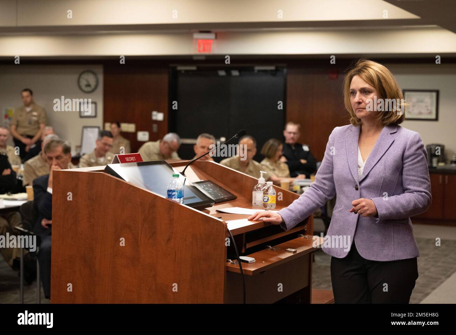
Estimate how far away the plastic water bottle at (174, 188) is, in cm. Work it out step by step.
Opposite edges: (176, 173), (174, 201)
True size across the line of sight ≈ 13.3 cm
Size in the image = sqrt((176 - 174)^2 + (201 - 173)^2) = 28 px
Focal length ≈ 510 px
Distance = focal length * true size / size in the image = 510 * 13.3 / 28 = 242.2 cm
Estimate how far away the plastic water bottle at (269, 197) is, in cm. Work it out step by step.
Opposite edges: (269, 181), (269, 209)
True size across the line of sight ≈ 16.2 cm
Size in the image = 209 - 181 = 28 px
Distance = focal length * true size / size in the image = 510 * 16.2 / 28 = 295.1 cm
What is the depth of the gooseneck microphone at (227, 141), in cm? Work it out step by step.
Opposite edges: (180, 173), (244, 129)
True size across the line of sight ≈ 42.6 cm
Size in the image = sqrt((244 - 180)^2 + (173 - 129)^2) = 78 px
Distance = focal length * true size / size in the image = 510 * 42.6 / 78 = 278.5 cm
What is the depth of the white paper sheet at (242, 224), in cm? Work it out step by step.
Opposite edges: (227, 228), (256, 221)
True size across the line of sight ≈ 13.4 cm
Size in the image = sqrt((256 - 227)^2 + (228 - 221)^2) = 30 px
Distance = focal length * true size / size in the image = 510 * 13.4 / 30 = 227.8 cm
